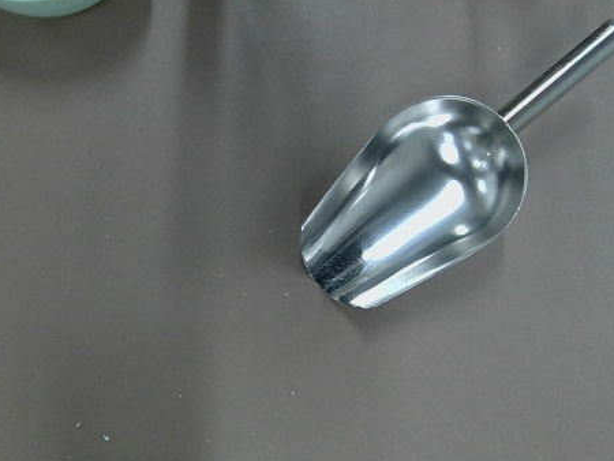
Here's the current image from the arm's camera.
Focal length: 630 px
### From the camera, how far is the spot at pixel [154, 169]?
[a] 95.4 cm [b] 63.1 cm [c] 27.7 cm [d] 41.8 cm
[d] 41.8 cm

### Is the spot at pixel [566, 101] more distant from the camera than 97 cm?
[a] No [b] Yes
[a] No

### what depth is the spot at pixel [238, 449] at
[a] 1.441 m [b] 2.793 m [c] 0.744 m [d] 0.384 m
[d] 0.384 m

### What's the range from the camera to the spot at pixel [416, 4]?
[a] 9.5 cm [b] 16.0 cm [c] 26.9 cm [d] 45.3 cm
[d] 45.3 cm

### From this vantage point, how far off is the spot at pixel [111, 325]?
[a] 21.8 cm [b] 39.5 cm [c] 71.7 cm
[b] 39.5 cm

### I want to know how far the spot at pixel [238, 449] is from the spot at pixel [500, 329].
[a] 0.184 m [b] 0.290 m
[a] 0.184 m

